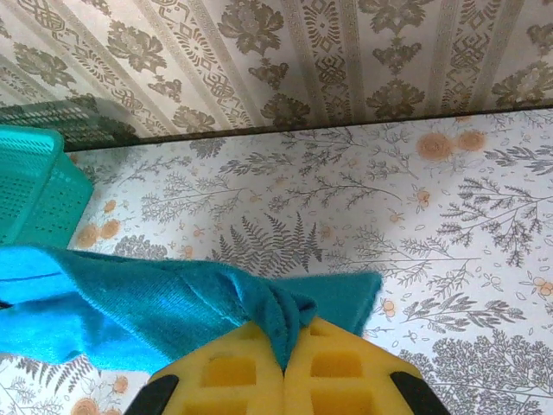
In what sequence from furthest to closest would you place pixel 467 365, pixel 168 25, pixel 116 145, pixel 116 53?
pixel 116 145 > pixel 116 53 > pixel 168 25 > pixel 467 365

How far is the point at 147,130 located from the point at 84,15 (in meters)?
0.20

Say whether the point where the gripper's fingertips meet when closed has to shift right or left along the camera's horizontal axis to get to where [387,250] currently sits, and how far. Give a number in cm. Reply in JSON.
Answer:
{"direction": "right", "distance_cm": 11.9}

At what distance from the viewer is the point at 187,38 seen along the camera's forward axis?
1.188ft

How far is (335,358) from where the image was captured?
0.233 feet

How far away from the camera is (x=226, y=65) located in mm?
391

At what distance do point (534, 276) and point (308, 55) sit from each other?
0.32 m

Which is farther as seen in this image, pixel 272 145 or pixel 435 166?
pixel 272 145

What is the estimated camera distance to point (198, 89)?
1.423 feet

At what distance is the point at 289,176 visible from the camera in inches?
17.50

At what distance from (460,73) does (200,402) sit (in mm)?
418

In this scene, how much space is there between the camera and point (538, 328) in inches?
12.14

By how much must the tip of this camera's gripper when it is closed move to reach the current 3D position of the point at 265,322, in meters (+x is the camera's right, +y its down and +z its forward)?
(-0.004, -0.008, -0.011)

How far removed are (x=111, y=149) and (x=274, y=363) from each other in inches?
22.93

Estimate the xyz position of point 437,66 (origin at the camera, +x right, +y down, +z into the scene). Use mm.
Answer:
(172, -153, 362)

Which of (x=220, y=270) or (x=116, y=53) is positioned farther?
(x=116, y=53)

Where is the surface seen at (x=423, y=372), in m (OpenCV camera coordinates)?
(0.139, 0.158, 0.321)

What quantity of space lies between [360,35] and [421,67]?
0.08 m

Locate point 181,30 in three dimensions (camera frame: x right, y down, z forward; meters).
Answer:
(-0.103, -0.186, 0.354)

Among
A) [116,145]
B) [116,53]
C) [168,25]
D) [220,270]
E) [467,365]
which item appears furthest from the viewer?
[116,145]

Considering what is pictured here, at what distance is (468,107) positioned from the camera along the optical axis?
416mm

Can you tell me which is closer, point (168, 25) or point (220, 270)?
point (220, 270)

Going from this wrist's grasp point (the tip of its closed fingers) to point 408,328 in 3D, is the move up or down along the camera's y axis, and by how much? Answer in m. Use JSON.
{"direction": "down", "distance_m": 0.086}

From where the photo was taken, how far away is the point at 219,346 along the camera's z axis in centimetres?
7.4

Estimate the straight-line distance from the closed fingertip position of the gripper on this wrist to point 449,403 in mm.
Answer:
301

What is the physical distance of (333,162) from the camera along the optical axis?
434 millimetres

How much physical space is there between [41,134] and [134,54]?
7.19 inches
